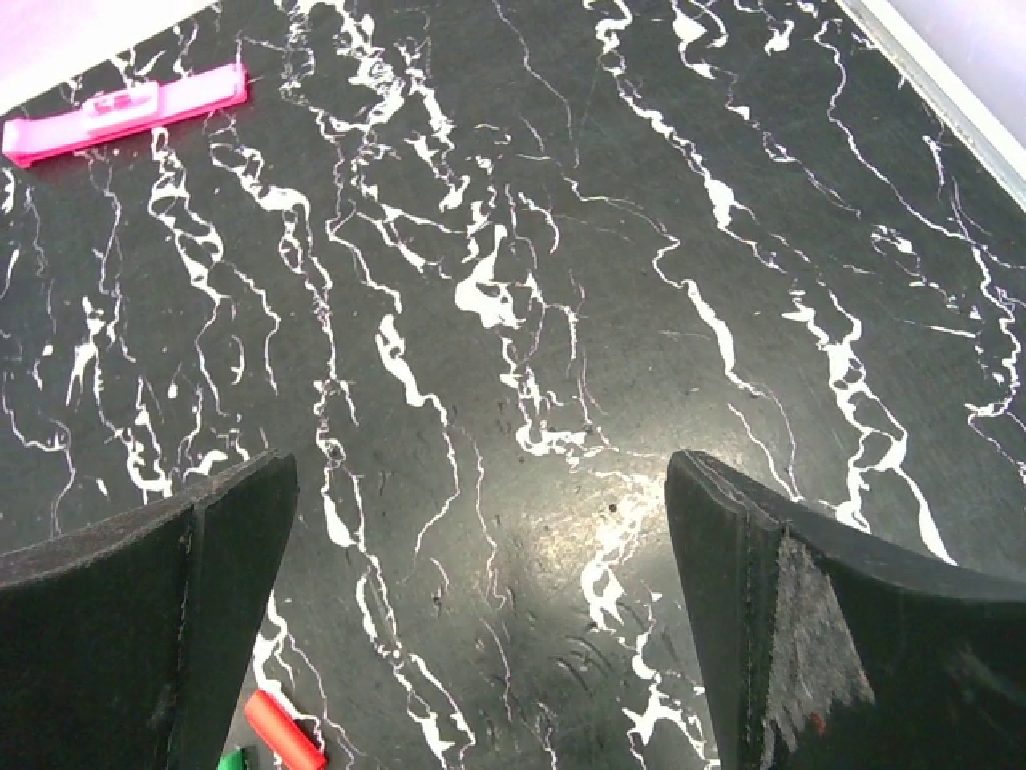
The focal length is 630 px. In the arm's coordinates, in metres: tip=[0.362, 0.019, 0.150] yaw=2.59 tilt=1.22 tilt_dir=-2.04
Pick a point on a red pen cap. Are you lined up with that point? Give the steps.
Red pen cap: pixel (276, 729)
Where the gripper would land if lowered vertically: (558, 527)
Error right in the picture ≈ -0.120 m
Error up in the picture ≈ -0.082 m
Picture right, in the arm's axes = (cos(yaw), sin(yaw)) = (cos(2.59), sin(2.59)) = (-0.852, 0.524)
Picture up, in the arm's axes = (-sin(yaw), cos(yaw)) = (-0.524, -0.852)
Move = error right · picture right + error up · picture up = -0.120 · (-0.852, 0.524) + (-0.082) · (-0.524, -0.852) = (0.145, 0.007) m
Goal = tip + move = (0.362, 0.019) + (0.145, 0.007) = (0.507, 0.026) m
Distance to move = √(0.145² + 0.007²) = 0.145 m
Lined up (within 0.02 m)? 0.145 ≥ 0.02, so no
